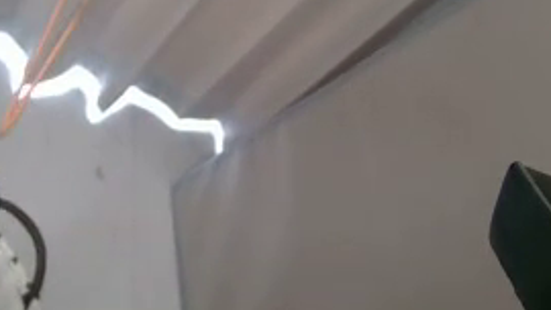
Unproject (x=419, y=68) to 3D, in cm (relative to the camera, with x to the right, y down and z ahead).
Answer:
(26.5, -16.0, 128.1)

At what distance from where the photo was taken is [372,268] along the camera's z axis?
1.203m

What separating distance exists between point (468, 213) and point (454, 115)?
18.5 cm

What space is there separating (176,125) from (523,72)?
3.141ft

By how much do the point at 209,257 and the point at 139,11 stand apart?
57.5 centimetres

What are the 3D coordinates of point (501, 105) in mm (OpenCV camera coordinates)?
(366, -80, 1132)

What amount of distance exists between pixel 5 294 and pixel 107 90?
0.859 m

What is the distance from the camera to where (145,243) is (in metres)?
1.546

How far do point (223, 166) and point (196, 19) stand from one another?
0.353 metres

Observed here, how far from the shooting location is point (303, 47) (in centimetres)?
156.6

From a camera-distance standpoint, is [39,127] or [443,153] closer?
[443,153]

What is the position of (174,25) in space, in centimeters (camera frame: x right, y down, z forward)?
(-22.5, -28.5, 145.7)

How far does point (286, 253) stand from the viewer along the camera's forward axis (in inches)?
53.50

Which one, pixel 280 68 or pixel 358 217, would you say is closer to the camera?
pixel 358 217

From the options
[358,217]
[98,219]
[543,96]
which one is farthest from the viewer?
[98,219]

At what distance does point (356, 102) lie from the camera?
1373 mm

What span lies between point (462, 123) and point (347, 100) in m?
0.284

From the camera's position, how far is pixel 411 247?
1.163 m

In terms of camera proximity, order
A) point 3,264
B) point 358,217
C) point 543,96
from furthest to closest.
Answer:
point 358,217 → point 543,96 → point 3,264

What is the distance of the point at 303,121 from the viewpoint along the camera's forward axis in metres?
1.469

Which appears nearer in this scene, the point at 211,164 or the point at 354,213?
the point at 354,213

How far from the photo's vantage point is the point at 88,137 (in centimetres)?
159.2

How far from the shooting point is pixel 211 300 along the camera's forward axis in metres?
1.456
